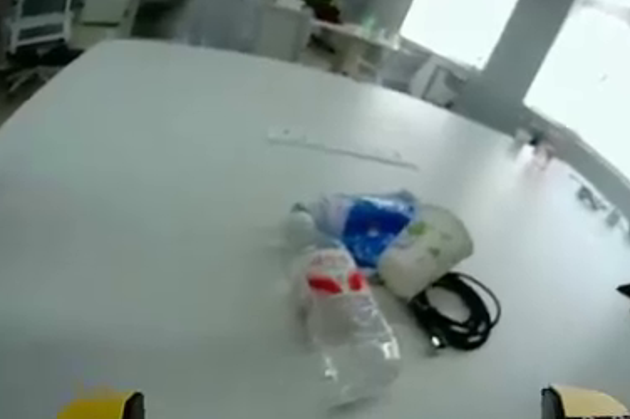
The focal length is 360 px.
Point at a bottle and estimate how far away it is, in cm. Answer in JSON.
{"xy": [352, 336], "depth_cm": 25.2}
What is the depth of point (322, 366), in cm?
26.9
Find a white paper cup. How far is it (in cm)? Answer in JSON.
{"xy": [434, 243], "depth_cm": 33.0}
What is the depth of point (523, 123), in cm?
251.3
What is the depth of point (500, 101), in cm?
270.1
